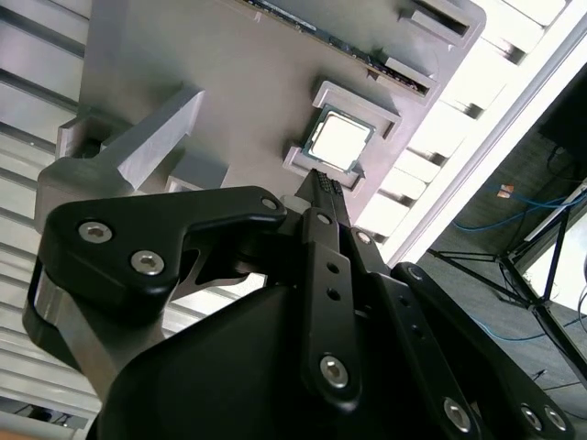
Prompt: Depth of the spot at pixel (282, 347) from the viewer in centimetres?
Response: ~7.2 cm.

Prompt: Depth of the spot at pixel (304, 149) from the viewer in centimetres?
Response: ~24.7 cm.

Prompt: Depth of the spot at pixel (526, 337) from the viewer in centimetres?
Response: ~161.4 cm.

